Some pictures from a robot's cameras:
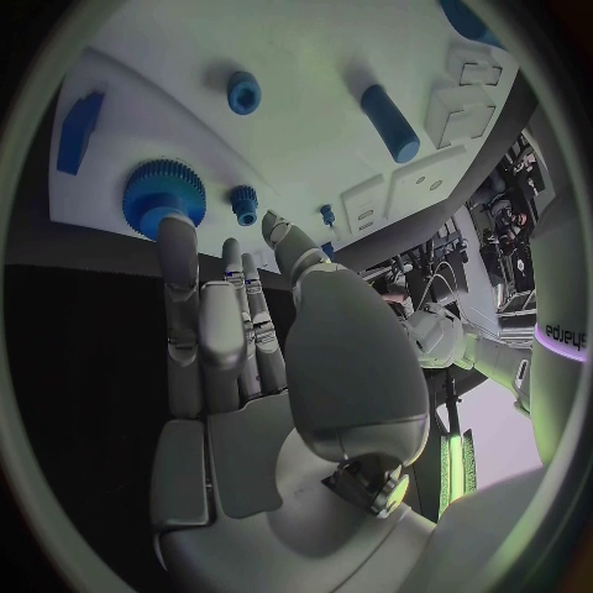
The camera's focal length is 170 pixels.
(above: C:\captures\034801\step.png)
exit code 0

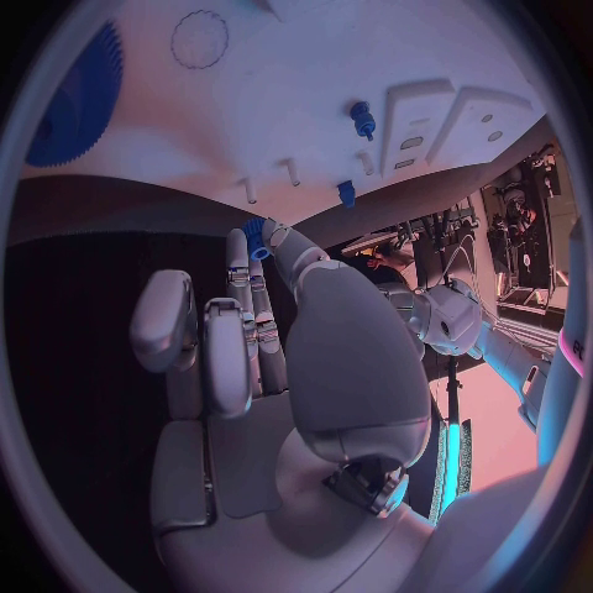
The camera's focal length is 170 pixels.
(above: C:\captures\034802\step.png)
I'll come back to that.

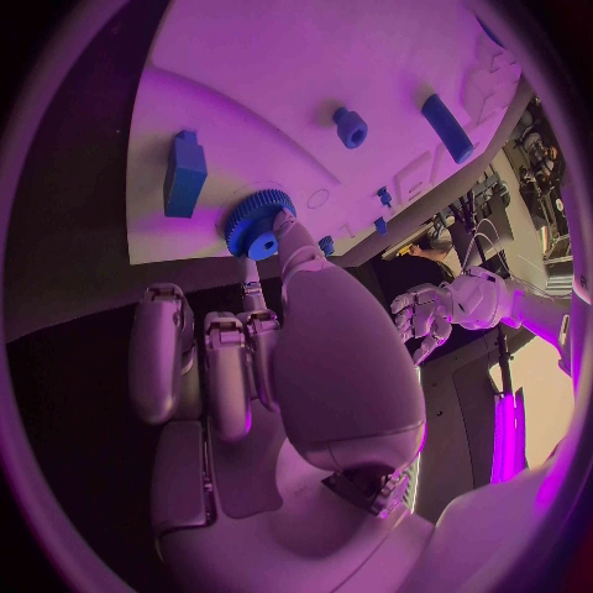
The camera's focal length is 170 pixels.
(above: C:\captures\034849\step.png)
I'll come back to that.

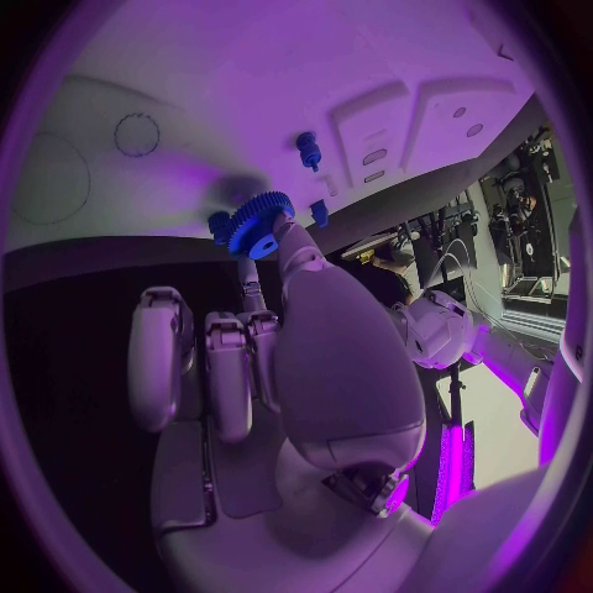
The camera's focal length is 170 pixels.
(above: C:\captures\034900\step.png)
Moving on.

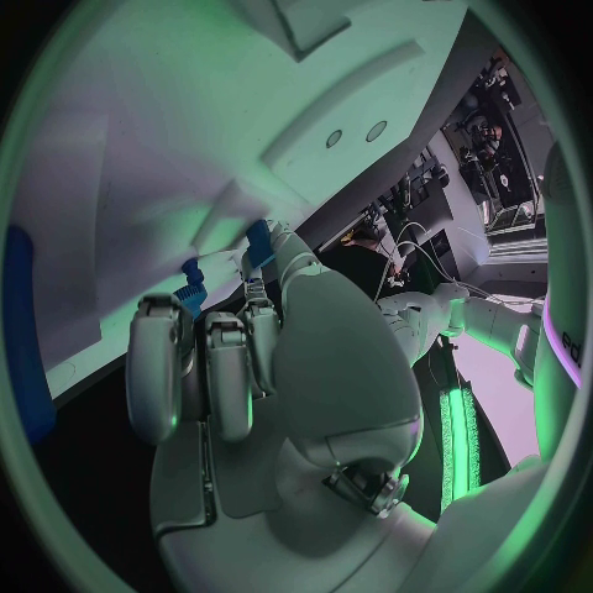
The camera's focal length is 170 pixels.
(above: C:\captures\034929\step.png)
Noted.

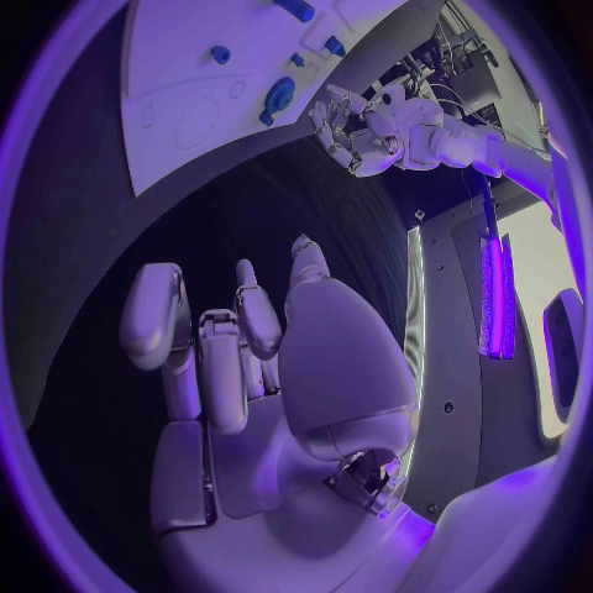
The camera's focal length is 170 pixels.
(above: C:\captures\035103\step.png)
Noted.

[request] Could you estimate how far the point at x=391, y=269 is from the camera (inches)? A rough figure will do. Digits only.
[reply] 60
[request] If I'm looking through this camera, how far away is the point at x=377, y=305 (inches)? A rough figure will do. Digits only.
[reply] 45
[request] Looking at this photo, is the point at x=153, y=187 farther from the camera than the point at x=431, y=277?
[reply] No.
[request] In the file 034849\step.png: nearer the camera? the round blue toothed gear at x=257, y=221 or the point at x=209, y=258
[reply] round blue toothed gear at x=257, y=221
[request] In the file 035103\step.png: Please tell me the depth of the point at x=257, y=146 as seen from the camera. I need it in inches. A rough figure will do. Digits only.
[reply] 13
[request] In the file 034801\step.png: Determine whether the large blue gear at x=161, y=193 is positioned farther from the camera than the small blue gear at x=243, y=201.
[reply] No.
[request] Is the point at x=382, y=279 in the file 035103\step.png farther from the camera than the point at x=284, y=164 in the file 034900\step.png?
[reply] Yes.
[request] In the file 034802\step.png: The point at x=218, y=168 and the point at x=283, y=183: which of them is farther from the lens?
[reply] point at x=283, y=183
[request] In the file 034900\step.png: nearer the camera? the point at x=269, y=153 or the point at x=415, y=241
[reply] point at x=269, y=153
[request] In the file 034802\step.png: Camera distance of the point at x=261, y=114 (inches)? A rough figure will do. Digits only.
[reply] 3
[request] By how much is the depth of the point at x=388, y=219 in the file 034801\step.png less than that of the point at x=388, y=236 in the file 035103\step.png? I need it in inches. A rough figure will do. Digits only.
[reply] 58
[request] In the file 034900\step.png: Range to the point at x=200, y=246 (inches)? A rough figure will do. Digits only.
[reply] 8
